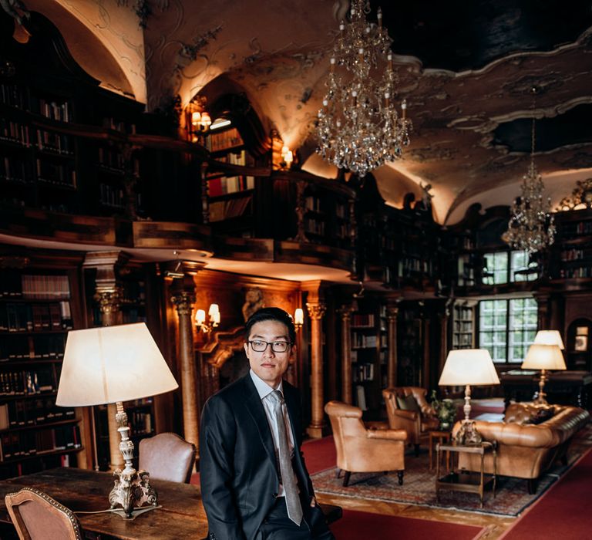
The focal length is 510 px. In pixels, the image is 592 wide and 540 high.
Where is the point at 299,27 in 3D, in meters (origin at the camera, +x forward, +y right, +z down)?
(6.10, 0.04, -2.88)

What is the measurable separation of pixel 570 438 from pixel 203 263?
4.95m

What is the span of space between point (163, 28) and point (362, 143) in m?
3.10

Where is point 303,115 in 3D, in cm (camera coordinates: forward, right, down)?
(795, 11, -239)

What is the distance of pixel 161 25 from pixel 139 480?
5.26 m

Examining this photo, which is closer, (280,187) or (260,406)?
(260,406)

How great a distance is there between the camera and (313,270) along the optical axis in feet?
24.2

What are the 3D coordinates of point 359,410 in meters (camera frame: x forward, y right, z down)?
(5.73, 0.71, 1.57)

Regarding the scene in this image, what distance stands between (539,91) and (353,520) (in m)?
6.81

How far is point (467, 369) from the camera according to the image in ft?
15.7

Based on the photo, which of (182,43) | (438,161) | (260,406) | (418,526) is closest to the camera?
(260,406)

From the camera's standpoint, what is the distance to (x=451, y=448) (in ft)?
17.1

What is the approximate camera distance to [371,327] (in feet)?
35.2

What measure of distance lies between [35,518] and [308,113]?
22.6ft

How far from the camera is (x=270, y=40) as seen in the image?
636 cm

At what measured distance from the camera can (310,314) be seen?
8.71 metres

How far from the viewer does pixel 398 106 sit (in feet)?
27.3

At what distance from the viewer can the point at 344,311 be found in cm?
945

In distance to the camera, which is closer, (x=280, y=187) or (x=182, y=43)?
(x=182, y=43)

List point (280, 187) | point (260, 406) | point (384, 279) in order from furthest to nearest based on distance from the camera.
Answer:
point (384, 279) > point (280, 187) > point (260, 406)

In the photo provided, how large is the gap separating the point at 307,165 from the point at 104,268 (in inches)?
181

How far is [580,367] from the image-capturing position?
12.1 meters
